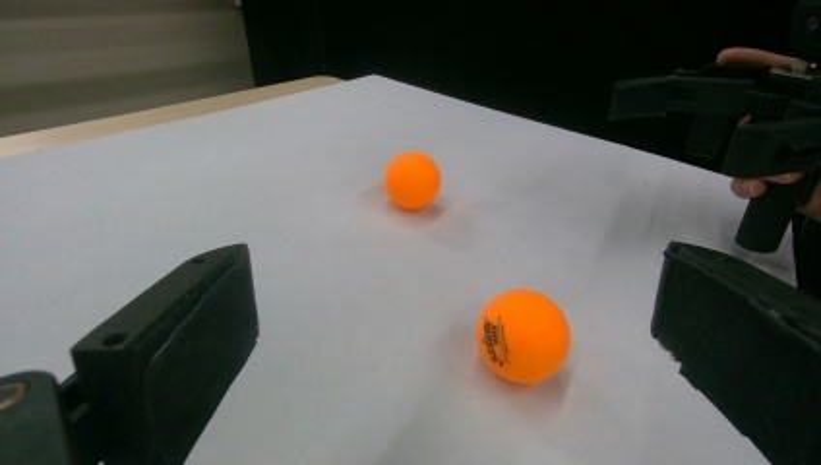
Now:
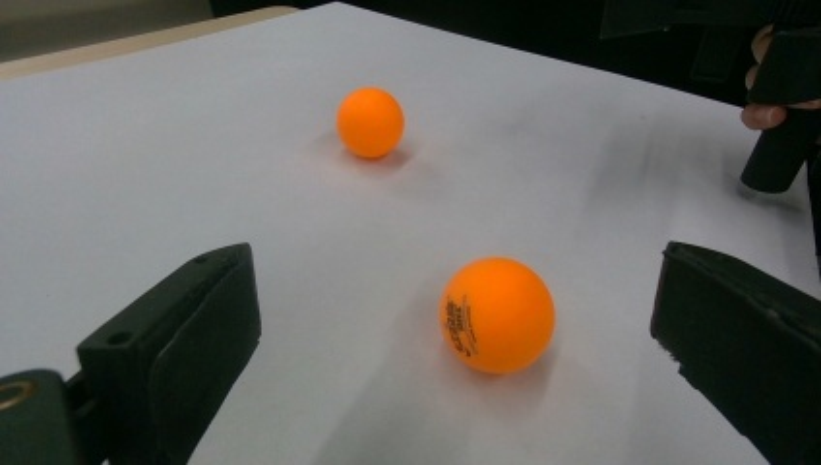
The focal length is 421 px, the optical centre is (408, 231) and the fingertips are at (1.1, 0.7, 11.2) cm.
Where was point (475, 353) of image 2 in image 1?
[507, 363]
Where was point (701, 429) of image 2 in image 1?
[701, 434]
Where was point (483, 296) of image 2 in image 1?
[514, 317]
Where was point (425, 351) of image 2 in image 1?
[462, 365]
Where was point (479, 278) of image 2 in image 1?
[509, 303]
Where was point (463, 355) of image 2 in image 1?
[497, 365]
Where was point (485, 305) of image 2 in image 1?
[515, 323]
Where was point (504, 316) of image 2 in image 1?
[530, 333]
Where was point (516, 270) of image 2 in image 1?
[539, 299]
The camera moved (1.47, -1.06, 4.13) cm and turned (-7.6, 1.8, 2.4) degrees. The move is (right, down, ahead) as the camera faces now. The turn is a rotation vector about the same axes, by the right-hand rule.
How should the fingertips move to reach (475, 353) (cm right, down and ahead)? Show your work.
In image 1: (507, 363)
Lens distortion: small
Corrected for the turn = (507, 363) rotated by (7.6, -1.8, -2.4) degrees = (494, 299)
Disparity in y = 299 - 353 = -54 px
Pixels from centre = 299 - 231 = 68 px
Depth = (focal length × move down - pixels from centre × move ahead) / disparity = (421 × (-1.06) - 68 × 4.13) / (-54) = (-446.26 - 280.84) / (-54) = -727.1 / (-54) = 13.5 cm
Right of the camera = (x - centre x) × depth / focal length = (475 - 408) × 13.5 / 421 = 2.1 cm
Down from the camera = (y - centre y) × depth / focal length = (353 - 231) × 13.5 / 421 = 3.9 cm
Offset = (right, down, depth) - fingertips = (2.1, 3.9, 13.5) - (1.1, 0.7, 11.2) = (1.0, 3.2, 2.3) cm
Is that point where the fingertips would close? no
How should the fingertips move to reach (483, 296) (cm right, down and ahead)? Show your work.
In image 1: (514, 317)
Lens distortion: small
Corrected for the turn = (514, 317) rotated by (7.6, -1.8, -2.4) degrees = (501, 256)
Disparity in y = 256 - 296 = -40 px
Pixels from centre = 256 - 231 = 25 px
Depth = (focal length × move down - pixels from centre × move ahead) / disparity = (421 × (-1.06) - 25 × 4.13) / (-40) = (-446.26 - 103.25) / (-40) = -549.51 / (-40) = 13.7 cm
Right of the camera = (x - centre x) × depth / focal length = (483 - 408) × 13.7 / 421 = 2.4 cm
Down from the camera = (y - centre y) × depth / focal length = (296 - 231) × 13.7 / 421 = 2.1 cm
Offset = (right, down, depth) - fingertips = (2.4, 2.1, 13.7) - (1.1, 0.7, 11.2) = (1.3, 1.4, 2.5) cm
Is that point where the fingertips would close? no
